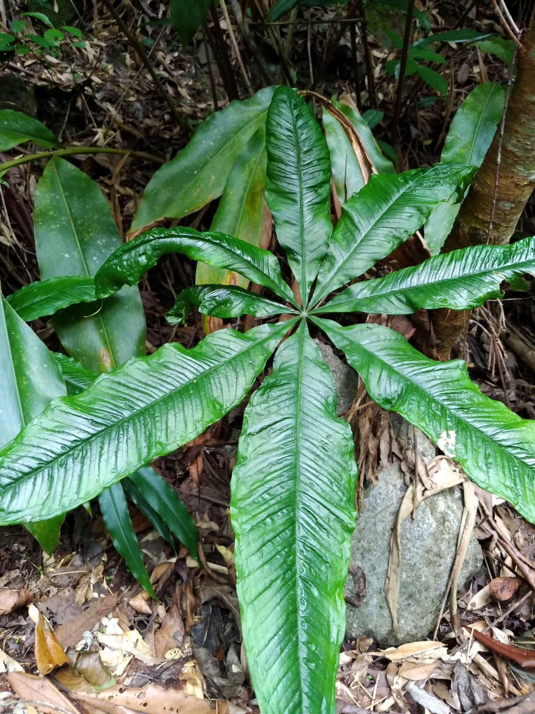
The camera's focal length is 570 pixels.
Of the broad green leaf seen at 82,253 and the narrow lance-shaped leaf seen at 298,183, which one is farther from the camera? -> broad green leaf
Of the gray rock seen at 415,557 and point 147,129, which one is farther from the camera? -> point 147,129
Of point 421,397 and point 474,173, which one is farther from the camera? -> point 474,173
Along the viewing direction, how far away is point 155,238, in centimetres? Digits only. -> 44.4
